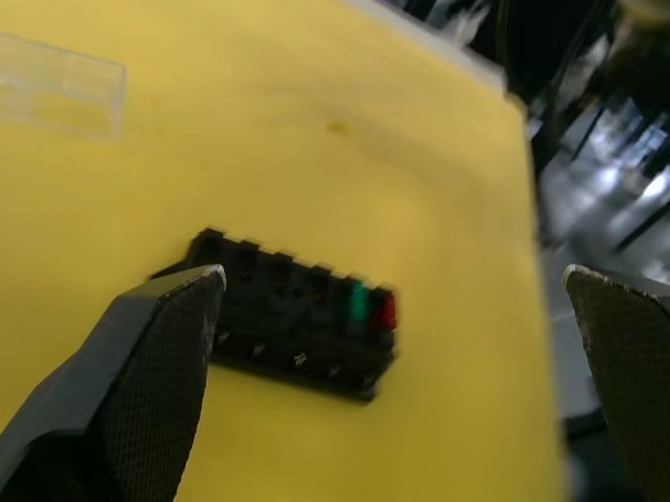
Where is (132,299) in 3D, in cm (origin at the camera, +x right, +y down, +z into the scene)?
(-3.0, 0.7, 7.5)

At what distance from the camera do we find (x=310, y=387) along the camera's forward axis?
7.98 inches

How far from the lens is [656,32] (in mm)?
294

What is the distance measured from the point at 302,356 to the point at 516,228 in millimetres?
236

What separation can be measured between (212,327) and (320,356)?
10.0 centimetres

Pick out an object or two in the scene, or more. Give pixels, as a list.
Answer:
- clear cover (21, 78)

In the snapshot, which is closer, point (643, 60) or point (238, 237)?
point (238, 237)

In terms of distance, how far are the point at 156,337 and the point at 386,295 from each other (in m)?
0.15

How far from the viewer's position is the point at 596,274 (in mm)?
92

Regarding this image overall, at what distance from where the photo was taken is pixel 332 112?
36.6cm

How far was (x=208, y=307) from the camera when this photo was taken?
93 millimetres

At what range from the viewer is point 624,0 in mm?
289

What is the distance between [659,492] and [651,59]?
0.32 meters

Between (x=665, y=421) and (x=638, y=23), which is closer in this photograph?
(x=665, y=421)

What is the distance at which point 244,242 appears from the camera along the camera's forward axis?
0.20 metres

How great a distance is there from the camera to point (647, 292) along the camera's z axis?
7.6 cm

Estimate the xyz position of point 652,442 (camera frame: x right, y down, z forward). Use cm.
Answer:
(4.7, 2.8, 7.3)

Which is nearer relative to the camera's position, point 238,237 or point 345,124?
point 238,237
